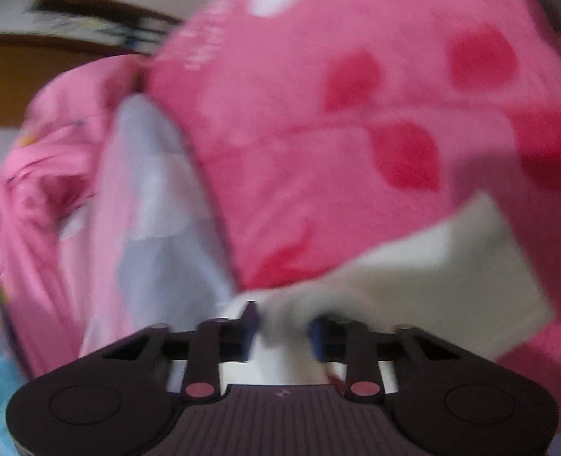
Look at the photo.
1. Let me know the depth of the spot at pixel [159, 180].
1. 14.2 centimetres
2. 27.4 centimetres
2.
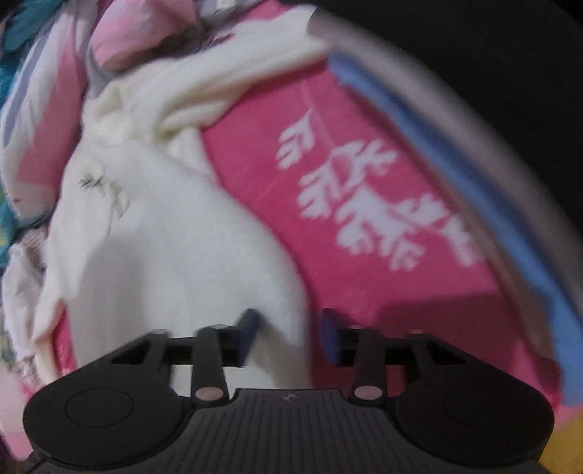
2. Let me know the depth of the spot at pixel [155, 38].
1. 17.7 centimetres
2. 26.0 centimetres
2.
